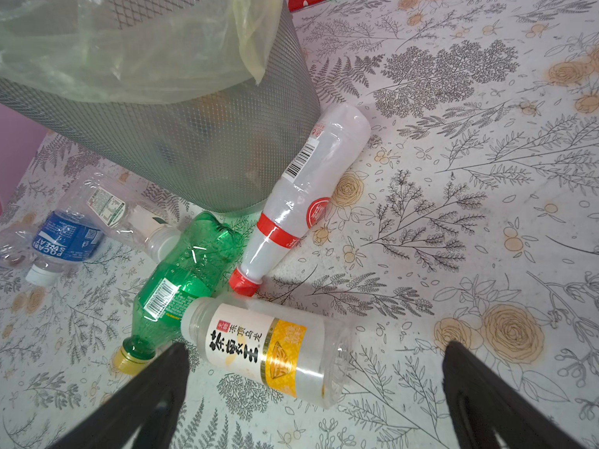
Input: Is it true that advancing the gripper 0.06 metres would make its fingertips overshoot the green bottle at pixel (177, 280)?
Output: nope
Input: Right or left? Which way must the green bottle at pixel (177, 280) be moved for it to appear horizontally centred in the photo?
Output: right
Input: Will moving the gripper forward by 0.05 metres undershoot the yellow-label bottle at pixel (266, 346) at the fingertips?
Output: yep
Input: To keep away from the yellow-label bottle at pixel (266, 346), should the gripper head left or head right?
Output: right
